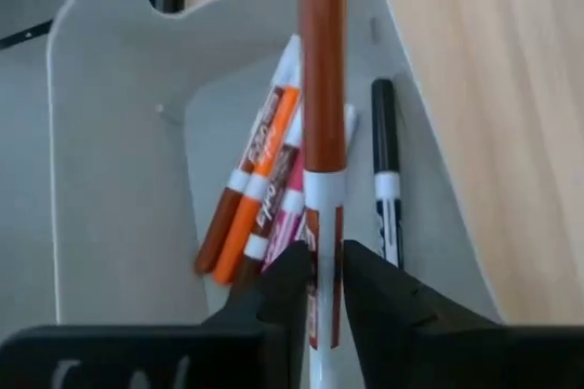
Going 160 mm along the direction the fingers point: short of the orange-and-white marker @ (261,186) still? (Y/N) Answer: N
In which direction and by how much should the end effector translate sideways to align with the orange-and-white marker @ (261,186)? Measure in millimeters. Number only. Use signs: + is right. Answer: -27
